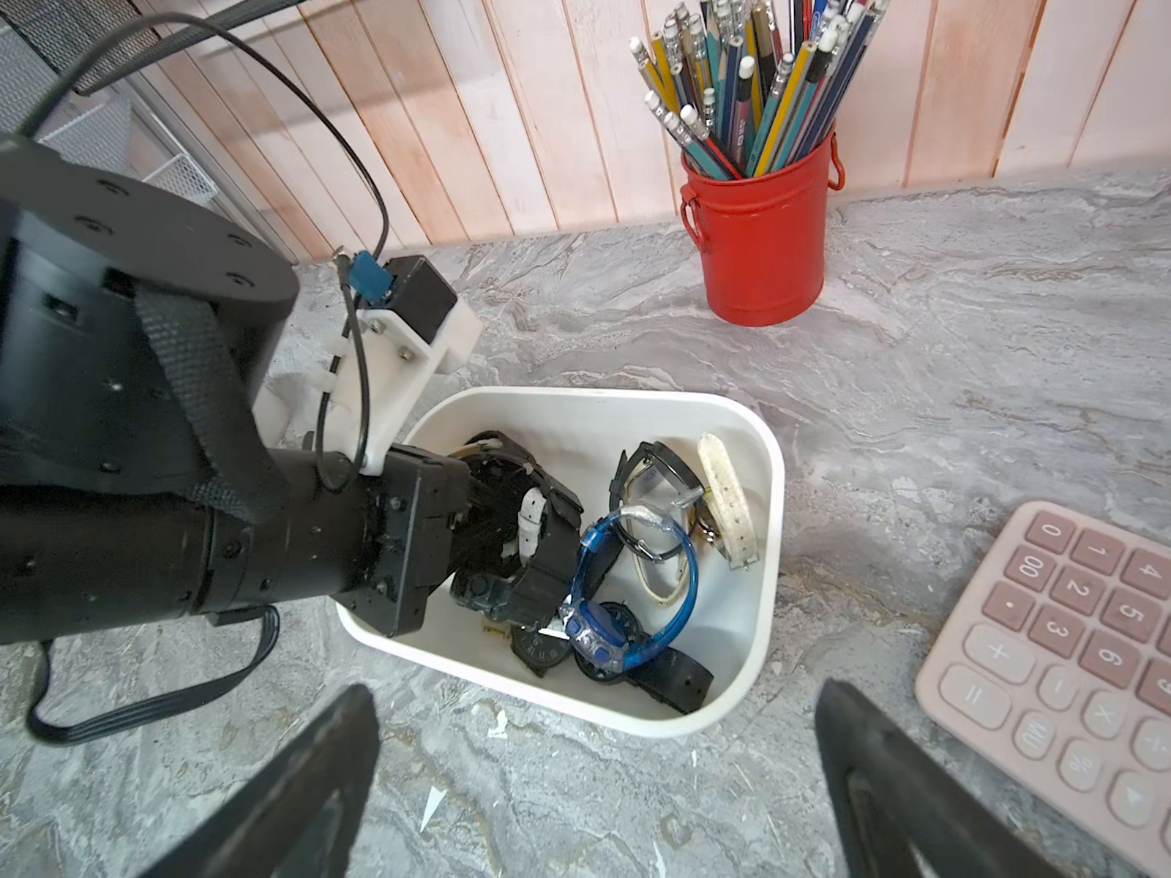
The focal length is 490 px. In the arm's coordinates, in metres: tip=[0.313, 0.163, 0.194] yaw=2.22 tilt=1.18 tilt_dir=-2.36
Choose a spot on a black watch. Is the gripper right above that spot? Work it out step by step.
Black watch: at (539, 546)
Where the gripper would land: (729, 807)
Gap right in the image ≈ -0.068 m
Gap up in the image ≈ 0.094 m
Image right, in the arm's axes = (cos(yaw), sin(yaw)) = (cos(2.22), sin(2.22)) = (-0.605, 0.797)
Image up, in the arm's axes = (-sin(yaw), cos(yaw)) = (-0.797, -0.605)
Move = gap right × image right + gap up × image up = -0.068 × (-0.605, 0.797) + 0.094 × (-0.797, -0.605) = (-0.034, -0.111) m
Goal = tip + move = (0.313, 0.163) + (-0.034, -0.111) = (0.279, 0.052) m
Length of the move = √((-0.034)² + (-0.111)²) = 0.116 m
Lined up (within 0.02 m)? 0.116 ≥ 0.02, so no
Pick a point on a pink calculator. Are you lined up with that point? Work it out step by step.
Pink calculator: at (1147, 685)
Where the gripper would land: (729, 807)
Gap right in the image ≈ 0.171 m
Gap up in the image ≈ 0.032 m
Image right, in the arm's axes = (cos(yaw), sin(yaw)) = (cos(2.22), sin(2.22)) = (-0.605, 0.797)
Image up, in the arm's axes = (-sin(yaw), cos(yaw)) = (-0.797, -0.605)
Move = gap right × image right + gap up × image up = 0.171 × (-0.605, 0.797) + 0.032 × (-0.797, -0.605) = (-0.129, 0.117) m
Goal = tip + move = (0.313, 0.163) + (-0.129, 0.117) = (0.184, 0.280) m
Length of the move = √((-0.129)² + 0.117²) = 0.174 m
Lined up (within 0.02 m)? 0.174 ≥ 0.02, so no
